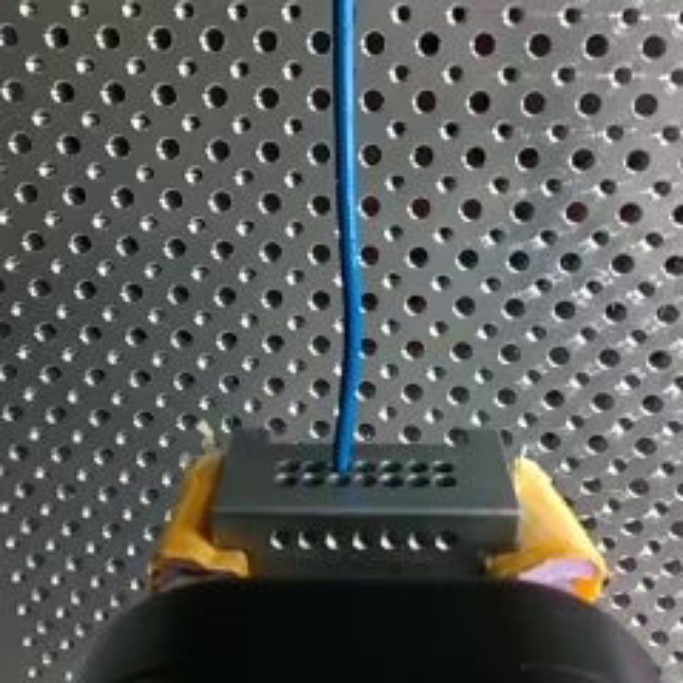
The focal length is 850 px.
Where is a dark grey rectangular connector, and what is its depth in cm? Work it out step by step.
Pixel: (402, 519)
Opposite edges: (217, 502), (516, 502)
Span in pixels = 516 - 217 = 299 px
Physical span: about 4.0 cm
Distance = focal length * physical span / span in pixels = 850 * 4.0 / 299 = 11.4 cm
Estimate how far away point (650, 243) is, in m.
0.338
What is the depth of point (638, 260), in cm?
33.8
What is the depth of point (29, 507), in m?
0.411
